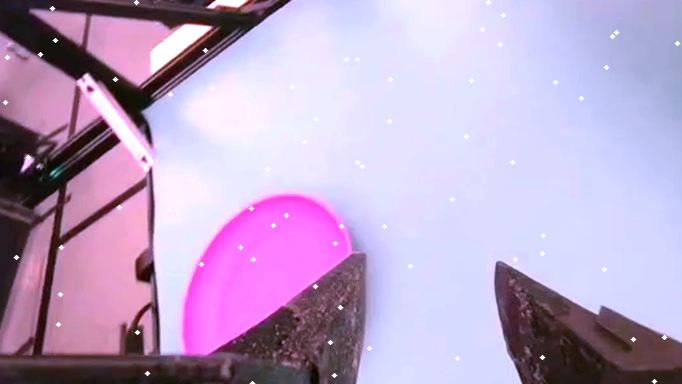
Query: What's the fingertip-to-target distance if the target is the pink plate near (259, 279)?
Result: The Euclidean distance from the gripper fingertips to the pink plate near (259, 279) is 34.9 cm.
